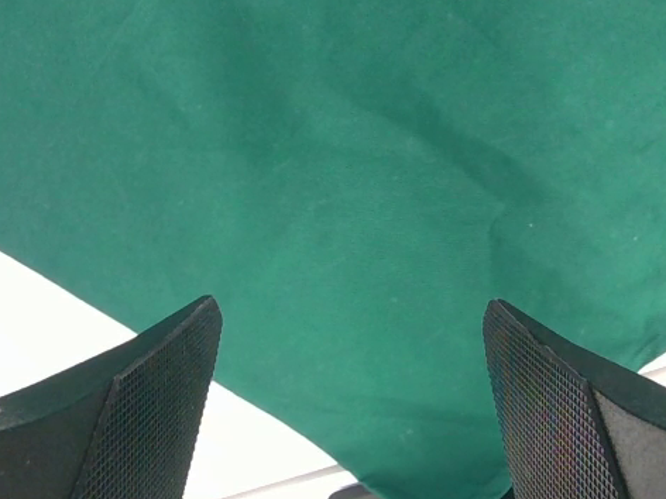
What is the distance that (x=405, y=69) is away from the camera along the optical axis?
0.220 meters

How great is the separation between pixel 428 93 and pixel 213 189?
10.2 centimetres

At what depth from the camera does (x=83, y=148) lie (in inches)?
9.35

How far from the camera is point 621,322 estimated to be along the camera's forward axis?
10.72 inches

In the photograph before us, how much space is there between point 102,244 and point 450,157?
16.4 centimetres

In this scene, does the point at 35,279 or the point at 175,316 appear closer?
the point at 175,316

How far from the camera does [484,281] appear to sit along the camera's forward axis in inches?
10.44

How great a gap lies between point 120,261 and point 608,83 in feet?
0.756

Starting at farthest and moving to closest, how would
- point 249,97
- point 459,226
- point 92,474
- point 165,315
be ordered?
point 165,315
point 459,226
point 249,97
point 92,474

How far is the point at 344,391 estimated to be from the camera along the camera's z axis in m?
0.297

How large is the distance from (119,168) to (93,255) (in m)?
0.047

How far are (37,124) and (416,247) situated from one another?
0.173 metres

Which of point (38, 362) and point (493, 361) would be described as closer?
point (493, 361)

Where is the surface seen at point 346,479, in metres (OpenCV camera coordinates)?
(0.008, 0.138, 0.332)

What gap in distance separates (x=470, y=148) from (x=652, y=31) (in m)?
0.084

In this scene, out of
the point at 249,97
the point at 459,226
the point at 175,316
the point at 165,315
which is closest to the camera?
the point at 175,316

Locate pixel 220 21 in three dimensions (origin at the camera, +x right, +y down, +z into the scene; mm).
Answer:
(-44, -89, 213)

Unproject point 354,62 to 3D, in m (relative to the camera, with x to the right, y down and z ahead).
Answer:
(0.009, -0.075, 0.219)

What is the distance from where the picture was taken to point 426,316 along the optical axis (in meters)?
0.275

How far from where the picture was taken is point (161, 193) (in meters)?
0.247

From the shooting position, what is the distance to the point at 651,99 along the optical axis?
22.2cm

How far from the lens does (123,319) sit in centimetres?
27.7

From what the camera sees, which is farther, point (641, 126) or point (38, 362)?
point (38, 362)
